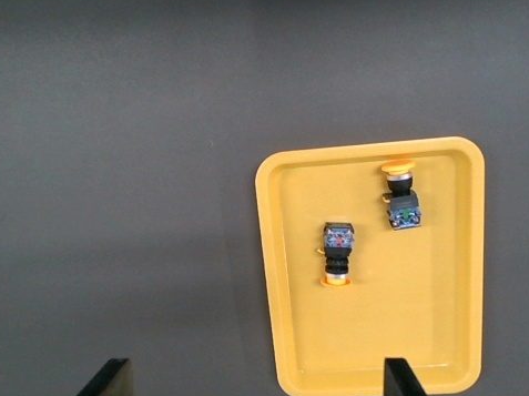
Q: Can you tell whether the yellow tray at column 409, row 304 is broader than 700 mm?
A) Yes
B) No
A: B)
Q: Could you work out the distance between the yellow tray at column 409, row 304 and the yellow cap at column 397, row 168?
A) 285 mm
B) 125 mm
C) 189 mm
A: C)
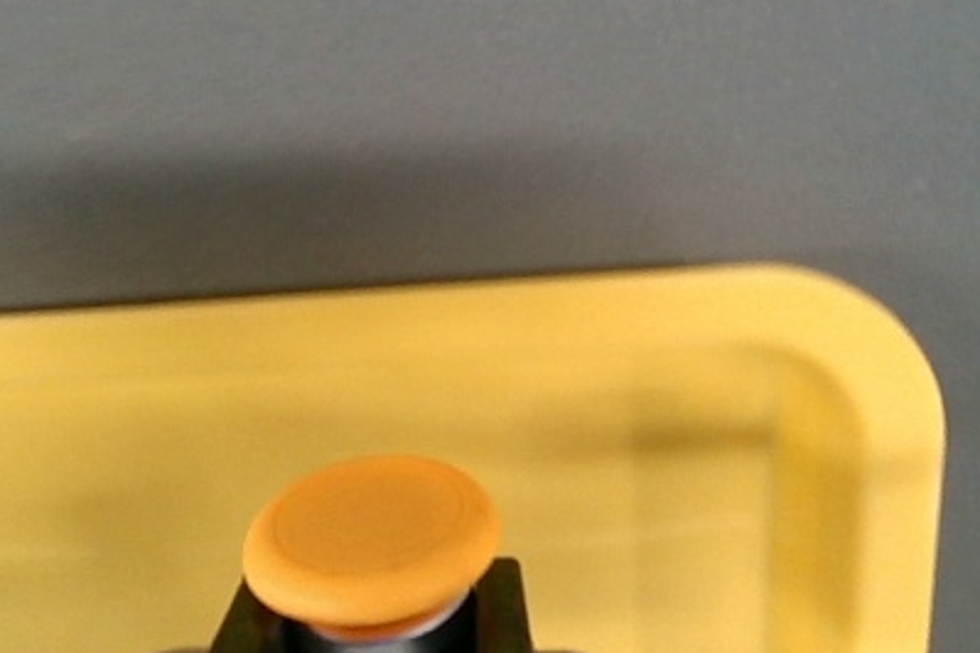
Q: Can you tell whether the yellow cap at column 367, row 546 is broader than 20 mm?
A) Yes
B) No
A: A)
